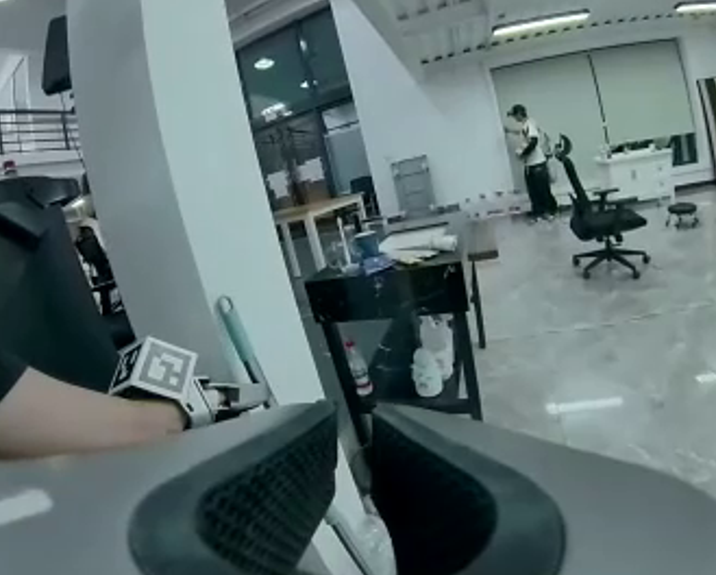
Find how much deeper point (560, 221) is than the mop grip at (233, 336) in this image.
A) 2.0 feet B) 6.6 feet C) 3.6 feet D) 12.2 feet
D
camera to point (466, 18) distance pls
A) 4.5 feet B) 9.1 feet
B
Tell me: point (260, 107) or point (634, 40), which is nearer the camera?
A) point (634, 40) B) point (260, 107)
A
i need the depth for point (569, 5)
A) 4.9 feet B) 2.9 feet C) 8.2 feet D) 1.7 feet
C
